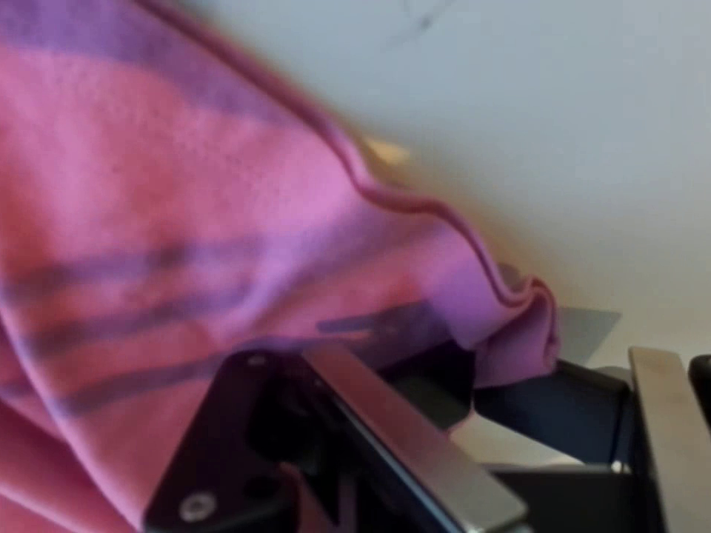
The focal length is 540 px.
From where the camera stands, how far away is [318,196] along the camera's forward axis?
10.7cm

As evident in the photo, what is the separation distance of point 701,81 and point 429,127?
0.164 ft

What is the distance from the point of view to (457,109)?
3.78 inches

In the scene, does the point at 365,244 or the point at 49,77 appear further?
the point at 365,244

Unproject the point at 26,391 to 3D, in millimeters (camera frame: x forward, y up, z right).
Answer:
(132, -30, -79)

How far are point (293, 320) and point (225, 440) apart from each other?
36 millimetres

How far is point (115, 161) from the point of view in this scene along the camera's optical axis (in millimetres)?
99

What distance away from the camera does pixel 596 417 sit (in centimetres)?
12.1

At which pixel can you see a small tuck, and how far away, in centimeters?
(518,336), 13.0 centimeters

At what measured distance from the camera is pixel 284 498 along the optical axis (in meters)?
0.082

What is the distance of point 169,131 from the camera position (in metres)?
0.098

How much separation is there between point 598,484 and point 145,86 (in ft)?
0.325

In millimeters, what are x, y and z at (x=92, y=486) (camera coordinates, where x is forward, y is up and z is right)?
(147, -59, -70)

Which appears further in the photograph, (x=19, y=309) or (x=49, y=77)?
(x=19, y=309)

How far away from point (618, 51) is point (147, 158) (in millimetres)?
85

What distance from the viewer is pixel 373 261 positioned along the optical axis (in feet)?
0.388

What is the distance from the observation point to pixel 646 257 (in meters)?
0.125

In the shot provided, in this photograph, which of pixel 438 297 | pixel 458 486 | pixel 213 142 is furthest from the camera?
pixel 438 297
